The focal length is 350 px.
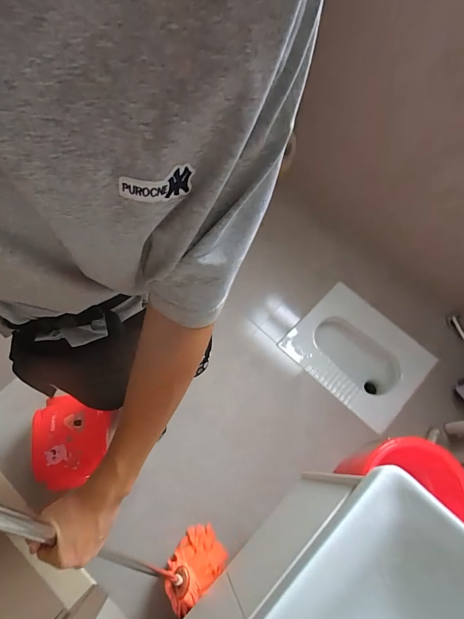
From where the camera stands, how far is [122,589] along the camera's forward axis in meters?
1.15

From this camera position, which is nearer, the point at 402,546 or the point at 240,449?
the point at 402,546

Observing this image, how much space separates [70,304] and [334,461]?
3.855 feet

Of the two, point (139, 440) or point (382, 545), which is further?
point (382, 545)

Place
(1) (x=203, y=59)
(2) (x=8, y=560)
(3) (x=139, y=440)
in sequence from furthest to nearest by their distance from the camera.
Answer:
(2) (x=8, y=560) → (3) (x=139, y=440) → (1) (x=203, y=59)

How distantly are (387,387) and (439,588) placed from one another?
1148 millimetres

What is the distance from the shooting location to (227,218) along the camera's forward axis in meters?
0.29

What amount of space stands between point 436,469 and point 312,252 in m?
1.10

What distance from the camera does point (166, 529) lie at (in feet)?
4.00

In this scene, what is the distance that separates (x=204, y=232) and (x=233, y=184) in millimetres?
41

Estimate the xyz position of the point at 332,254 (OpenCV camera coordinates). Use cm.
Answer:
(48.1, -25.1, 188.2)

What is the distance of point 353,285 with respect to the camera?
1.80m

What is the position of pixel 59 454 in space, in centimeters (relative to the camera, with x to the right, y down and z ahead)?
(-59.3, 49.7, 108.0)

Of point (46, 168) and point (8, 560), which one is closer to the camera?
point (46, 168)

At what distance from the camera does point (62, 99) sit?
20.5 centimetres

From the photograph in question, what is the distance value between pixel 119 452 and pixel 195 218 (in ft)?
0.90

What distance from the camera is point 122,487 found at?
1.295 ft

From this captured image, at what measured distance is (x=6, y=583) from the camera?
96.2 centimetres

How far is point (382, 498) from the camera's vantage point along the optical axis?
65.0 cm

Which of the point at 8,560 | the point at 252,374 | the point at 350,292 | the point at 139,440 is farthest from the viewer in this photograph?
the point at 350,292

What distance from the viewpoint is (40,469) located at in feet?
3.48

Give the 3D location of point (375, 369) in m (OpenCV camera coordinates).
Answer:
(0.658, 0.301, 1.717)

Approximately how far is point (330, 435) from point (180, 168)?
131.6 centimetres
